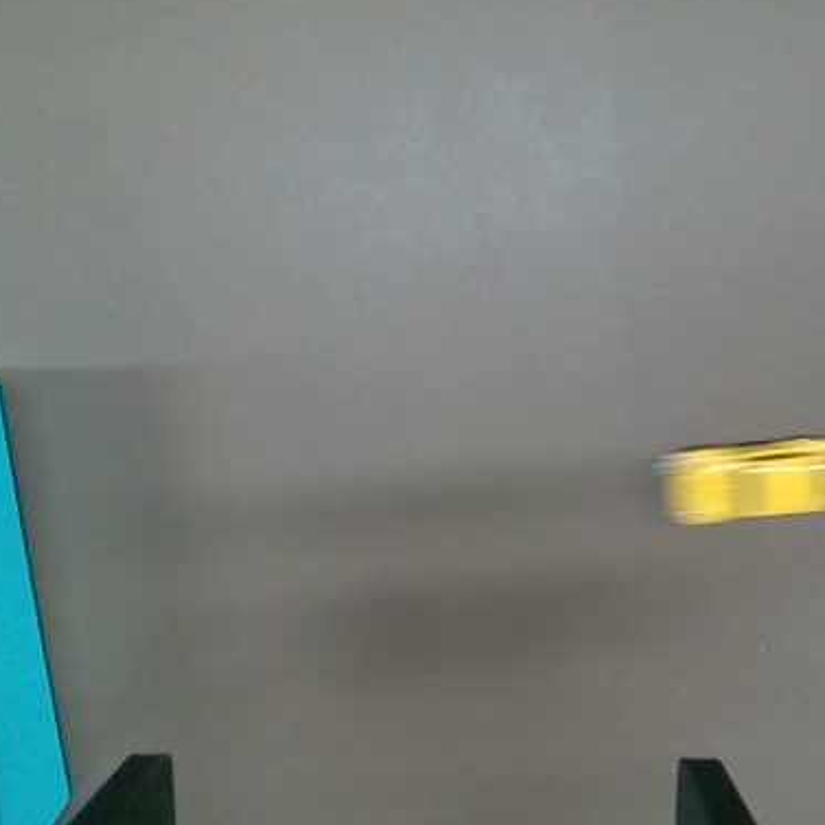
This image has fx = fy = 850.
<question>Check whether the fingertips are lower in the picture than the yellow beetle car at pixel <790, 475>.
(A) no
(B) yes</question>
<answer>(B)</answer>
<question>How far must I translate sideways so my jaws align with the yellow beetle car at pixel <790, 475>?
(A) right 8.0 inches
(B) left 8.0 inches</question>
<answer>(A)</answer>
